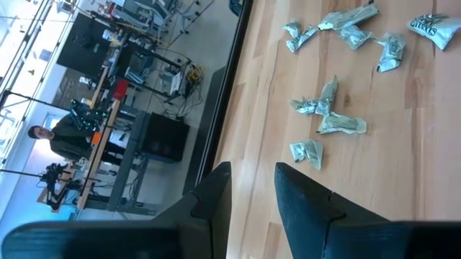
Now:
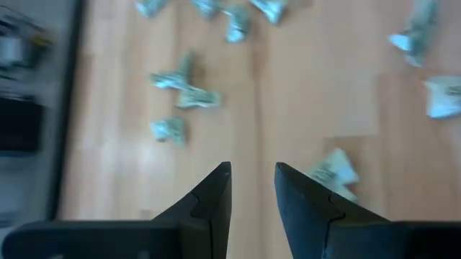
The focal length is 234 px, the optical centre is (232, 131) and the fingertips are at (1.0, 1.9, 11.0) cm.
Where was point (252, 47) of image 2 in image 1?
[409, 74]
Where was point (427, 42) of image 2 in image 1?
out of view
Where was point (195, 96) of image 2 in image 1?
[337, 122]
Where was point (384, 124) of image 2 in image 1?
out of view
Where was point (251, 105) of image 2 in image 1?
[405, 135]
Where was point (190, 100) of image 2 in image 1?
[332, 126]
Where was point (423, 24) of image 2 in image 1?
out of view
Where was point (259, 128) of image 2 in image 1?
[414, 159]
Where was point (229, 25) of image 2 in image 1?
[382, 54]
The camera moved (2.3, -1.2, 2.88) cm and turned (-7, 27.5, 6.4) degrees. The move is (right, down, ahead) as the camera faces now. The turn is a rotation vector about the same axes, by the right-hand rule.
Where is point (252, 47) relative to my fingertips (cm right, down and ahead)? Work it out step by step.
In image 1: (409, 74)
Lens distortion: small, but the shift is too small to rely on once the turn is undone
Estimated depth ≈ 24.7 cm
Right of the camera = (x − centre x) × depth / focal length = (252 − 232) × 24.7 / 234 = 2.1 cm
Down from the camera = (y − centre y) × depth / focal length = (47 − 131) × 24.7 / 234 = -8.9 cm
From the fingertips = (right, down, depth) − fingertips = (2.1, -8.9, 24.7) − (1.0, 1.9, 11.0) = (1.1, -10.8, 13.7) cm
Is that point where the fingertips would close? no
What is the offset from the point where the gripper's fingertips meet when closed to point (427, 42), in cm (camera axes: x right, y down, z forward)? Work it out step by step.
In image 1: out of view, so can't triangulate
Estimated depth ≈ 17.2 cm
Right of the camera ≈ 14.5 cm
Down from the camera ≈ -6.7 cm
From the fingertips = (right, down, depth) − fingertips = (14.5, -6.7, 17.2) − (1.0, 1.9, 11.0) = (13.5, -8.6, 6.2) cm
Is that point where the fingertips would close? no
